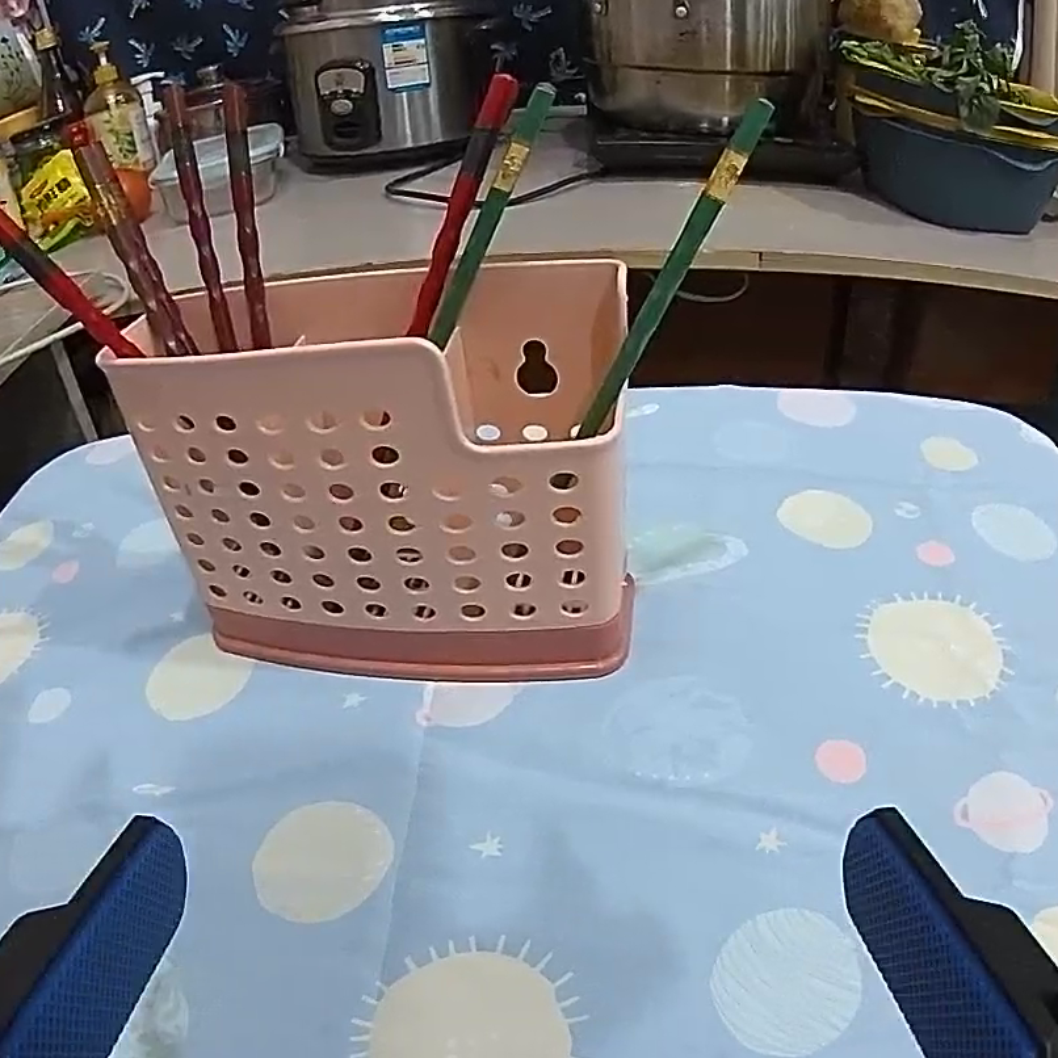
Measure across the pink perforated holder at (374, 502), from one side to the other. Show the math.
Physical size: about 16.1 cm
Edges: (361, 271), (369, 673)
Size in the image = sqrt((369 - 361)^2 + (673 - 271)^2) = 402 px
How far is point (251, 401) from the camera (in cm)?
25.1
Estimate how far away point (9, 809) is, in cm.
29.2
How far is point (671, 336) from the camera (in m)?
0.741
